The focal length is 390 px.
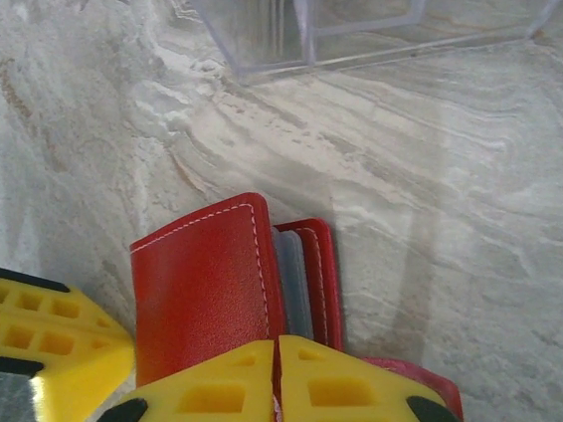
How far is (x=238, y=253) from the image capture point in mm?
109

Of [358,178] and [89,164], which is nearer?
[358,178]

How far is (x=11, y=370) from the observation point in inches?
4.51

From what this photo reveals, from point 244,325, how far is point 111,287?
0.091 meters

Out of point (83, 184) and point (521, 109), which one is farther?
point (83, 184)

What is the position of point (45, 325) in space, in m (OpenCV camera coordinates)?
(-0.084, 0.041, 0.135)

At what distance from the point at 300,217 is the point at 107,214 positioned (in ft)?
0.325

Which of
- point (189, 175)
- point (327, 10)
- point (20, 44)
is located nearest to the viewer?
point (327, 10)

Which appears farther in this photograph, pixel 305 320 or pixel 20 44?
pixel 20 44

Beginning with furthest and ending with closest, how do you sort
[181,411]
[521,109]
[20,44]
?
1. [20,44]
2. [521,109]
3. [181,411]

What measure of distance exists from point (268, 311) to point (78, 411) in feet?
0.283

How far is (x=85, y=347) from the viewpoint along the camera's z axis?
13.6 centimetres

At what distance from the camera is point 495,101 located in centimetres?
10.2

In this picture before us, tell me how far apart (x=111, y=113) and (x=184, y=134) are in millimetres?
51

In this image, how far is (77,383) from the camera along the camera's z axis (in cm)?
12.9

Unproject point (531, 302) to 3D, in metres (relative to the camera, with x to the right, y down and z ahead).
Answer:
(0.060, 0.022, 0.094)

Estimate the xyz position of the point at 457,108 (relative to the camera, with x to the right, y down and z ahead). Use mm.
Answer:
(48, -28, 107)

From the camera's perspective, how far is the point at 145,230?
0.162m

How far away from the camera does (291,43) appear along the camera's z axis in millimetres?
136

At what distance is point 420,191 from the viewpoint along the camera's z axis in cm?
10.9

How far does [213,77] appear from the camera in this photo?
6.03 inches

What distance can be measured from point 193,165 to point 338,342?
0.086m

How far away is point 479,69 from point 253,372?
0.315ft
